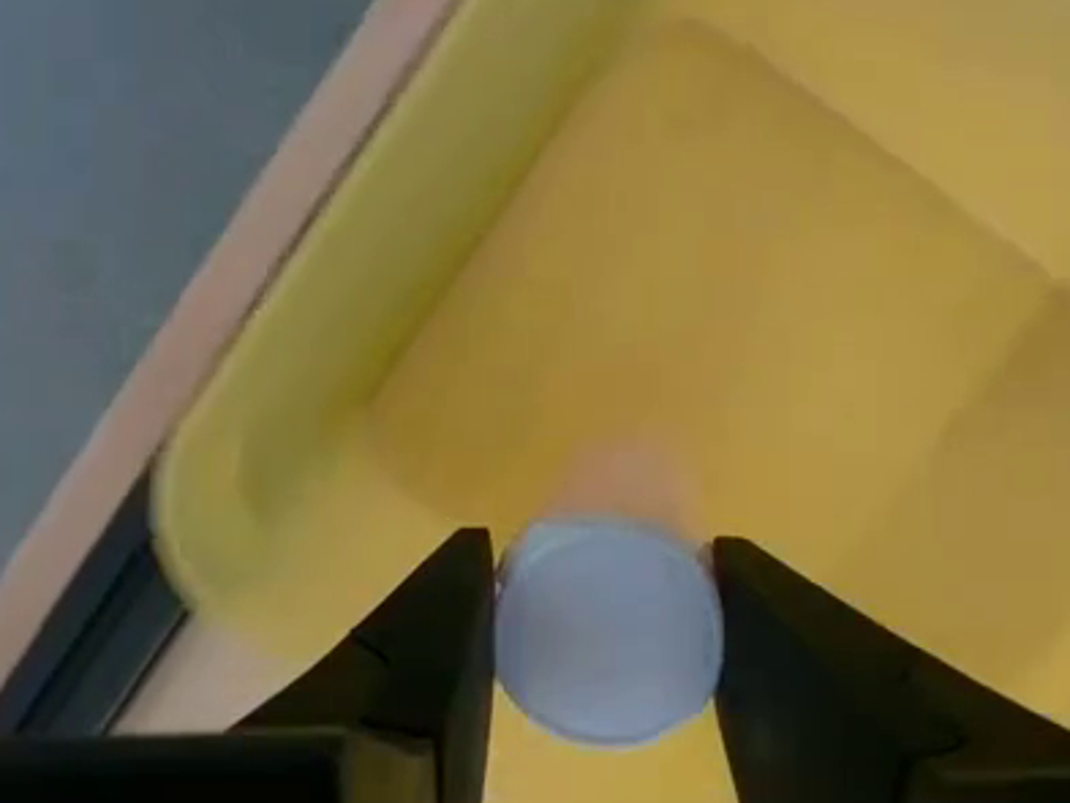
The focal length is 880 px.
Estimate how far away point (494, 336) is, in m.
0.170
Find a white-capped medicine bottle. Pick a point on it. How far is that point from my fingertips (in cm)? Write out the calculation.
Where the fingertips would meet: at (617, 581), depth ≈ 11.0 cm
White-capped medicine bottle: at (605, 632), depth ≈ 9.3 cm
Ahead = object depth - fingertip depth = 9.3 - 11.0 = -1.7 cm
Right of the fingertips ≈ -0.3 cm
Down from the fingertips ≈ 0.3 cm
Distance = sqrt(ahead^2 + right^2 + down^2) = sqrt((-1.7)^2 + (-0.3)^2 + 0.3^2) = 1.8 cm
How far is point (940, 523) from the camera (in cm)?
17.2
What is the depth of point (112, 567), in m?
0.166
